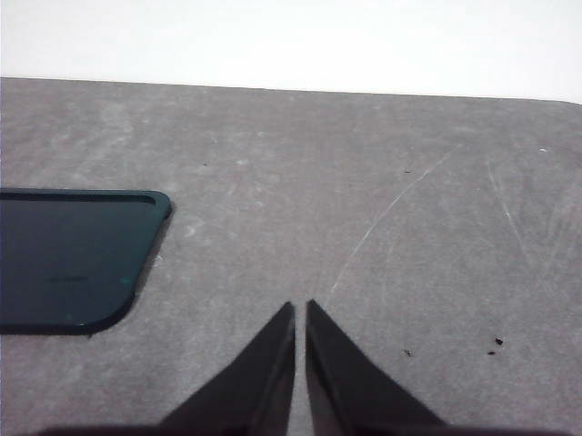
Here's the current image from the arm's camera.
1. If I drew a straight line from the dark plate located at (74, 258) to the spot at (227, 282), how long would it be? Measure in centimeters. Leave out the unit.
11.6
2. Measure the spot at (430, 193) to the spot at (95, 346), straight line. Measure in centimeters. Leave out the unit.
33.3
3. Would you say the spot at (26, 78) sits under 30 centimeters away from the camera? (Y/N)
N
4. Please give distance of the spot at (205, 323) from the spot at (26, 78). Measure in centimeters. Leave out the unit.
63.4
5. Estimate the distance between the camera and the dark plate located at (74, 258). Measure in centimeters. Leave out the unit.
30.7
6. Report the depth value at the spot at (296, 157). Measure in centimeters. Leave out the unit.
48.3
